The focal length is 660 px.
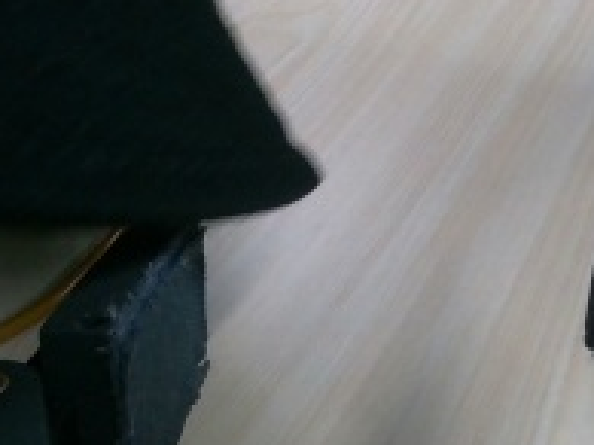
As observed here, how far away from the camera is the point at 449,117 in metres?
0.257

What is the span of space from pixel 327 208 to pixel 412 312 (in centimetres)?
4.8

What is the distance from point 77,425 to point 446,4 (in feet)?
0.922

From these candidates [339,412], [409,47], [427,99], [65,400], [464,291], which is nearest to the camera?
[65,400]

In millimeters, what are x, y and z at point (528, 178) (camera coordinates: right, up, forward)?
(85, 16, 236)

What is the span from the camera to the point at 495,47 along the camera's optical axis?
0.286 meters

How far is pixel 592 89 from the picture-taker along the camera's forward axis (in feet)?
0.883

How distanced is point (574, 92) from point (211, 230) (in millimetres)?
161

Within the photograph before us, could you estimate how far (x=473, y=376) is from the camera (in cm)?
18.7

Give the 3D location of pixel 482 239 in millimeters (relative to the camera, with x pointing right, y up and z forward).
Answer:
(63, -6, 219)

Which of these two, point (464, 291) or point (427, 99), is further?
point (427, 99)

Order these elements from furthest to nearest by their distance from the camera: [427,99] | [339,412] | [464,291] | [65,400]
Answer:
[427,99] > [464,291] > [339,412] > [65,400]

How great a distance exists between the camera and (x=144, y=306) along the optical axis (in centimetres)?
8.0

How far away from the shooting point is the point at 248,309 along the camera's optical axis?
0.658ft

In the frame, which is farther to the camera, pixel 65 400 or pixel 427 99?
pixel 427 99

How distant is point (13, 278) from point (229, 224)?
68 mm

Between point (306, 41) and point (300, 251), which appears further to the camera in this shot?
point (306, 41)

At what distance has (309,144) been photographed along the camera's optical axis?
24.6cm

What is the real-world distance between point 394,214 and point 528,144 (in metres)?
0.065

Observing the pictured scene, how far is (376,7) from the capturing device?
305 mm

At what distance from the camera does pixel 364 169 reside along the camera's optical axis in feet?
0.782

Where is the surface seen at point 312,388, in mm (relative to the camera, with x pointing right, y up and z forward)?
(4, -46, 185)

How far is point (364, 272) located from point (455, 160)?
0.063 meters
